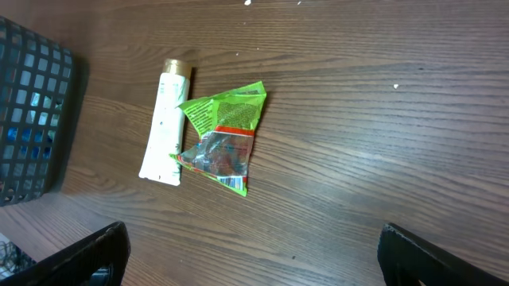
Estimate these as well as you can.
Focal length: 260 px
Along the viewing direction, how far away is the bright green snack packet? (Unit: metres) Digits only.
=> 0.368
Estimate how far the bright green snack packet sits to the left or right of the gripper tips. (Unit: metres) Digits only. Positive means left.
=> 0.042
